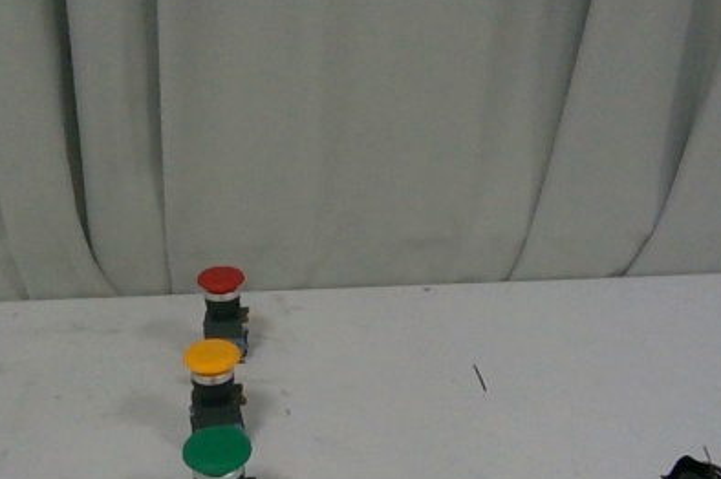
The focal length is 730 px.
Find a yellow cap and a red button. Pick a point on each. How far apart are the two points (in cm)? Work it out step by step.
Yellow cap: pixel (211, 355), depth ≈ 48.2 cm
Red button: pixel (218, 280), depth ≈ 58.5 cm
Difference in the image plane ≈ 5.8 cm
Depth difference = 58.5 - 48.2 = 10.3 cm
Distance = √(difference in the image plane² + depth difference²) = √(5.8² + 10.3²) = 11.8 cm
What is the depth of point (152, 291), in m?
0.717
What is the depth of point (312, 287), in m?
0.720
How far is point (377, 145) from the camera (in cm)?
62.2
